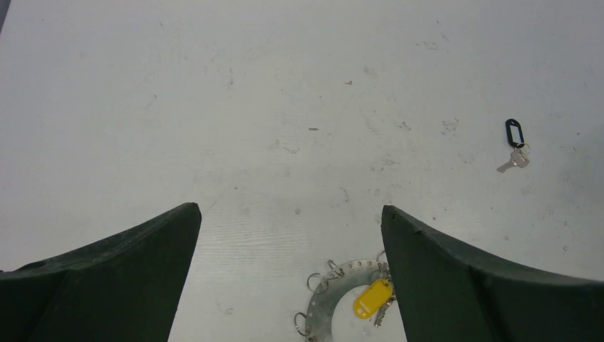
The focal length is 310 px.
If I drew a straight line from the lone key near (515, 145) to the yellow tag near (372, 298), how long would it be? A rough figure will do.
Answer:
30 centimeters
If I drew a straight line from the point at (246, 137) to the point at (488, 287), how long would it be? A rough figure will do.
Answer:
34 centimeters
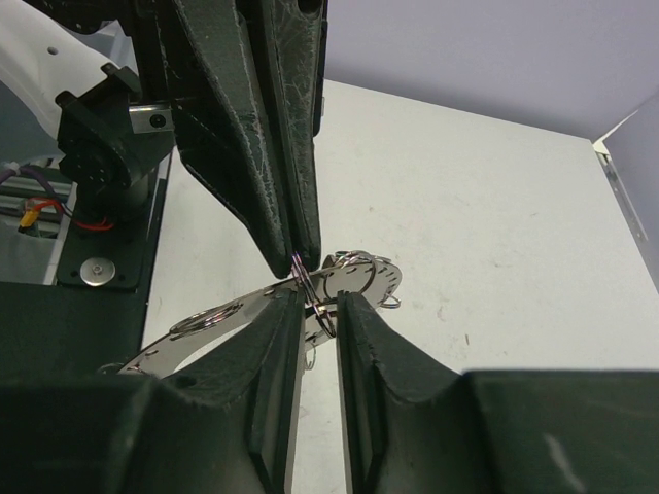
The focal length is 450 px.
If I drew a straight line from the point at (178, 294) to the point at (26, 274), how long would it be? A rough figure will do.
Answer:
13 centimeters
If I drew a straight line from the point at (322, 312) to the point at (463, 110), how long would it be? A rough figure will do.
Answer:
69 centimeters
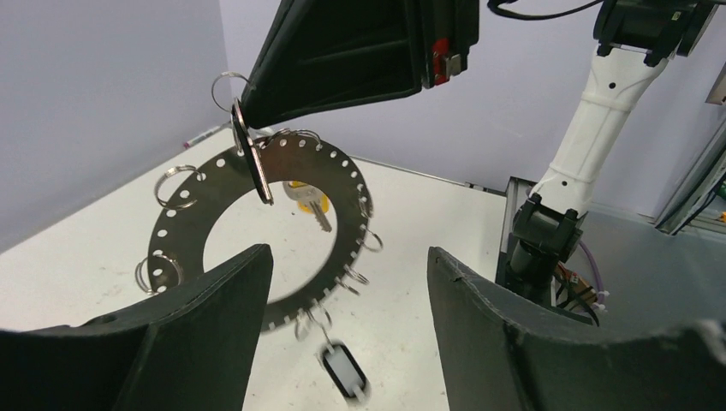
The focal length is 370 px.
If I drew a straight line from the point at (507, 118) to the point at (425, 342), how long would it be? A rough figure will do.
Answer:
50 centimeters
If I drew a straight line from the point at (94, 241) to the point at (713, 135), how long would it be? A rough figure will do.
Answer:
104 centimeters
